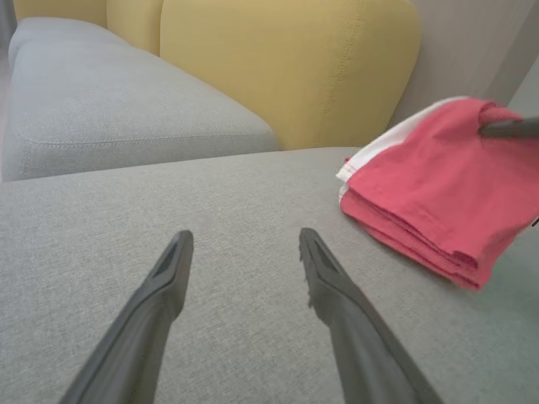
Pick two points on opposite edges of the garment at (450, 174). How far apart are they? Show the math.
True span ≈ 12.1 cm
Opposite edges: (410, 134), (513, 238)
Apparent span = √((513 − 410)² + (238 − 134)²) = 146 px
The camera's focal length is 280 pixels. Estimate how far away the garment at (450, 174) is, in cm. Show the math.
Depth = focal length × true span ÷ apparent span = 280 × 12.1 ÷ 146 = 23.2 cm
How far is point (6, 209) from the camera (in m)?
0.227
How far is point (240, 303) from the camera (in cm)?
18.2
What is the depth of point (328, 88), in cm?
62.4
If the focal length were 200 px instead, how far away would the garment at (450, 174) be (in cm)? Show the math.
Depth = focal length × true span ÷ apparent span = 200 × 12.1 ÷ 146 = 16.6 cm
